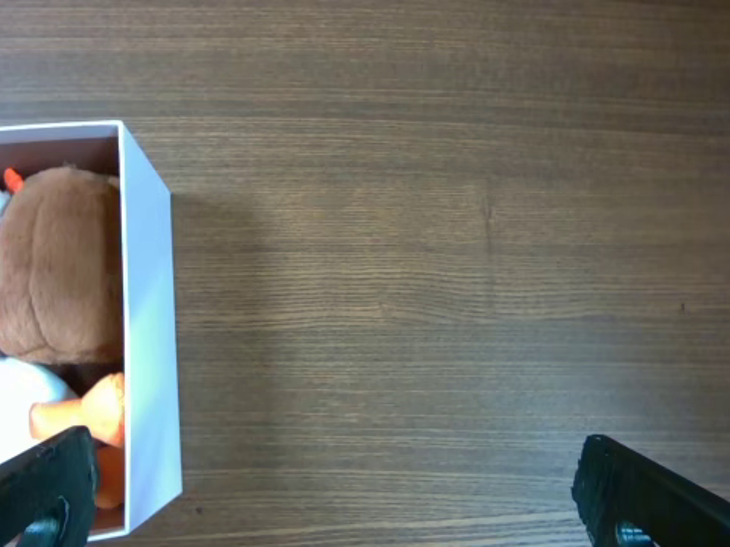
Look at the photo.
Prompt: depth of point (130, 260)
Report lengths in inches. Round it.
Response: 9 in.

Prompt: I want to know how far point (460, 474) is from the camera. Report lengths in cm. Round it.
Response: 30 cm.

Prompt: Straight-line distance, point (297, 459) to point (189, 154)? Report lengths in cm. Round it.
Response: 21 cm.

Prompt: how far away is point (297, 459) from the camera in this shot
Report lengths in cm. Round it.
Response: 29 cm.

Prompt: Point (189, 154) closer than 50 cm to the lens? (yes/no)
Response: Yes.

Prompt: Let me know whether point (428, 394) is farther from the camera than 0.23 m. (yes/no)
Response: Yes.

